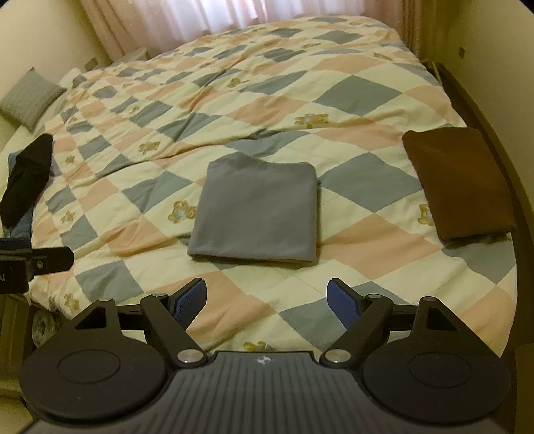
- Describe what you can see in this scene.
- A bed with a diamond-patterned cover is seen from above, with a grey-brown folded cloth near the middle and a darker brown one on the right. A dark cloth and a grey cushion are at the left side. Black gripper parts fill the bottom of the view and poke in at the left edge.
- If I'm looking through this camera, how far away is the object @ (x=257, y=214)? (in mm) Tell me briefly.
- 421 mm, roughly.
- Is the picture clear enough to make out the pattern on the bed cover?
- Yes, the bed is evenly lit and the pattern is easy to see.
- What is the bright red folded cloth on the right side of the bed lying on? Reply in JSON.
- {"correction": "The folded cloth on the right is brown, not bright red.", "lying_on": "a patterned bedspread"}
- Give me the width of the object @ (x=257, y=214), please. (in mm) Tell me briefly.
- 217 mm wide.
